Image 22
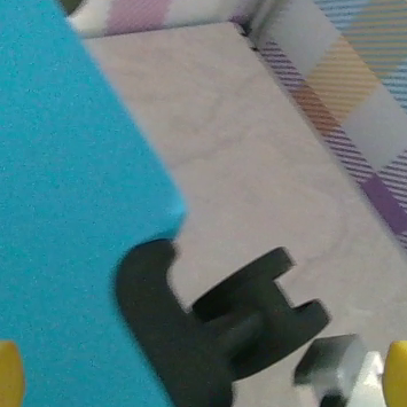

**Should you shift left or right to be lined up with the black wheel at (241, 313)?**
Right.

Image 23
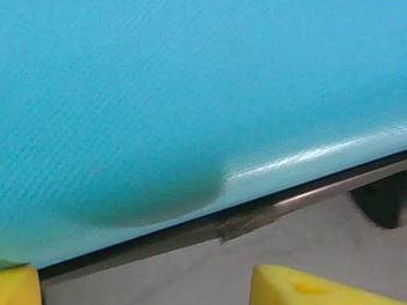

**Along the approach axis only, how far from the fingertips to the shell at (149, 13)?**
1.7 cm.

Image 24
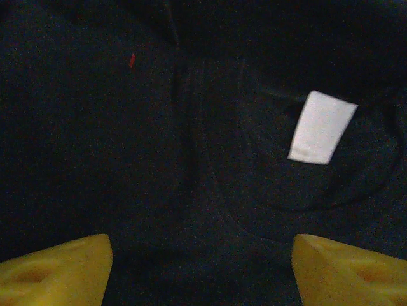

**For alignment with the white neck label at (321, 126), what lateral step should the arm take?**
Right 8.3 cm.

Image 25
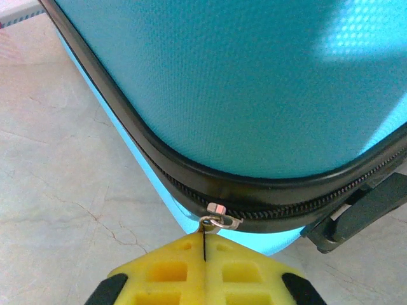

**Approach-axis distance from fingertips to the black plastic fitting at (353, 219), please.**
1.7 cm.

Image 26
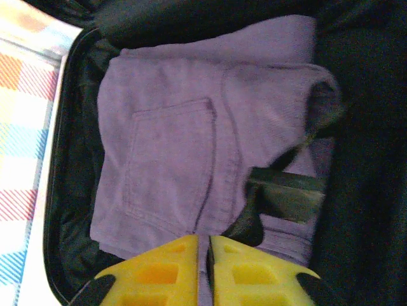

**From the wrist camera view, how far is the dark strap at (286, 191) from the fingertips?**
4.0 cm.

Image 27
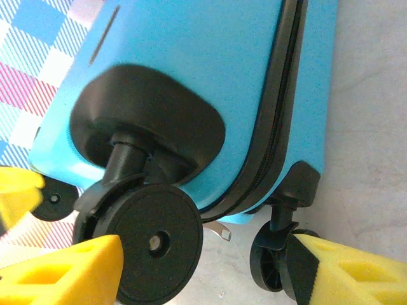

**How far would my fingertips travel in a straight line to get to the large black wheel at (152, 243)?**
3.2 cm.

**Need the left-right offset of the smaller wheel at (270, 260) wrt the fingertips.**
Right 5.6 cm.

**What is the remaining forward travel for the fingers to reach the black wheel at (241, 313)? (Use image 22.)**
8.0 cm.

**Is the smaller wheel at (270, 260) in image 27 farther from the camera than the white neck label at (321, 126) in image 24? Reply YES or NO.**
YES.

